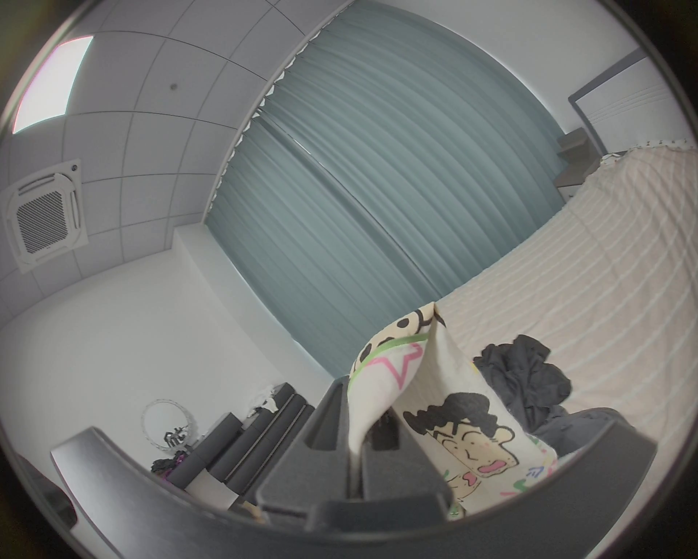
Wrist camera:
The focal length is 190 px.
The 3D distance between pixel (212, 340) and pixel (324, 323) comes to 137 centimeters.
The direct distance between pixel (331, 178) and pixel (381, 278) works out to 95 centimeters.
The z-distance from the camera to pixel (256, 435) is 130 centimeters.
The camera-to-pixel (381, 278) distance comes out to 160 centimeters.
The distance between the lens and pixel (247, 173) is 175 centimeters.
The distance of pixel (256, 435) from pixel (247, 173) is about 262 centimeters.
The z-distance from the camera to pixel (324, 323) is 200 centimeters.
